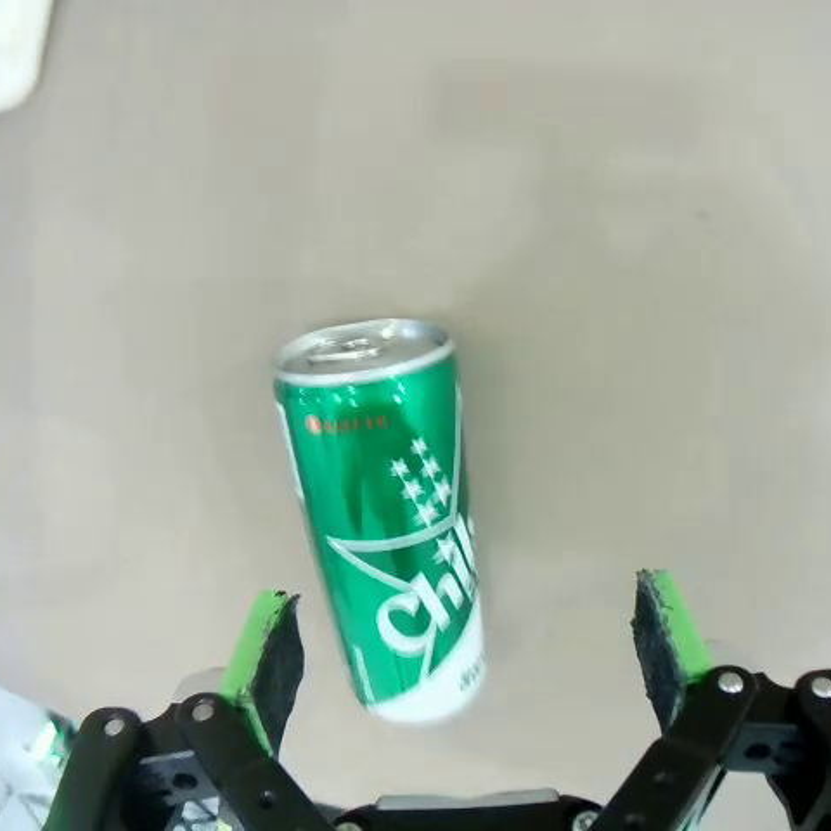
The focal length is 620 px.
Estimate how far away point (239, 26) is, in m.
0.153
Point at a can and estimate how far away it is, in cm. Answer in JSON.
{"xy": [366, 390], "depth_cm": 15.5}
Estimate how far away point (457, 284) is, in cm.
18.8
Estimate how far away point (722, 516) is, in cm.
22.2
